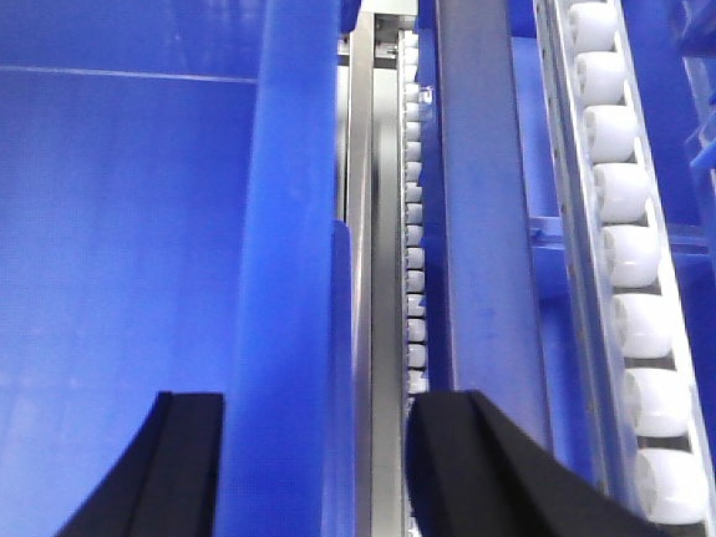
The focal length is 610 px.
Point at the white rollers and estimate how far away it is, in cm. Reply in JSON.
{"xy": [615, 201], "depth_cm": 30.3}
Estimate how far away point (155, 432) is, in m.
0.096
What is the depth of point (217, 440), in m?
0.097
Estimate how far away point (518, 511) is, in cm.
8.2
